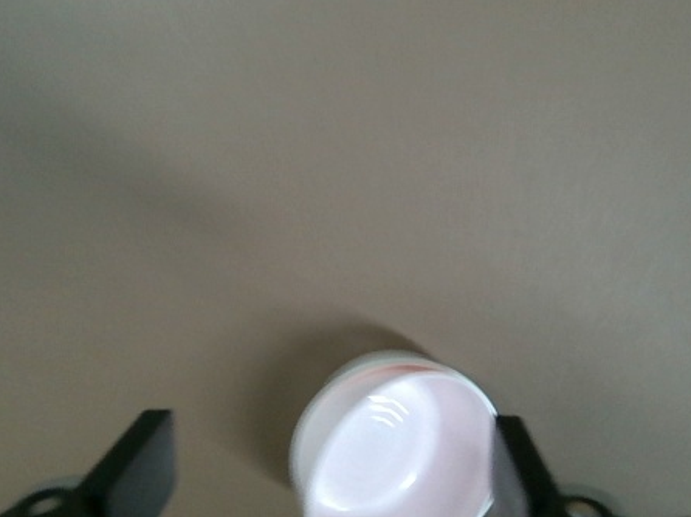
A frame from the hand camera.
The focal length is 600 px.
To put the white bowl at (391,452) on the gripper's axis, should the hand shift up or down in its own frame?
down
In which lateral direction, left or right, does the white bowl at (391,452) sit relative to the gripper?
right
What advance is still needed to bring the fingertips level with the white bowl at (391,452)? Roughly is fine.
0.16 m
